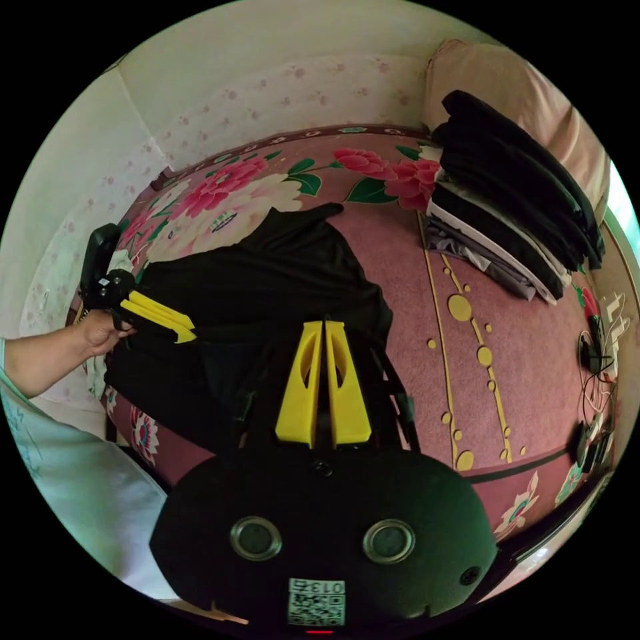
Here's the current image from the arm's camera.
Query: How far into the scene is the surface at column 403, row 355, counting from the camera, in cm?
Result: roughly 24.0 cm
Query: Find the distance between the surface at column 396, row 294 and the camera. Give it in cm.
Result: roughly 28.0 cm
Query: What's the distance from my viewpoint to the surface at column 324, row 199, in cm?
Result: roughly 42.0 cm
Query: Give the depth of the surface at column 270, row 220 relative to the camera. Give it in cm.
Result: roughly 38.7 cm
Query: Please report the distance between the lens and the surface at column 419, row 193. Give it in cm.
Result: roughly 38.9 cm
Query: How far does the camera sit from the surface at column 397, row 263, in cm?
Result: roughly 30.4 cm
